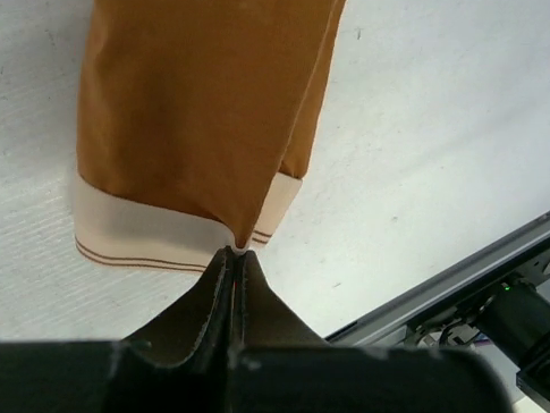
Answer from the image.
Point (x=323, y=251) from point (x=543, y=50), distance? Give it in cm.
17.0 centimeters or so.

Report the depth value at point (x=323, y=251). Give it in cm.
Its depth is about 26.9 centimeters.

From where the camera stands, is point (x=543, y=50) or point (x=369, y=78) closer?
Point (x=369, y=78), it seems.

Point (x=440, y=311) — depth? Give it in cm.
Depth: 39.4 centimeters.

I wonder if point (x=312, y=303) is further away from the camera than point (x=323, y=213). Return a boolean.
True

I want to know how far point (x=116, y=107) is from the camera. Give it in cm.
It's roughly 14.7 centimeters from the lens.

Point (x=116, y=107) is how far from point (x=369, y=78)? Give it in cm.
About 11.6 centimeters.

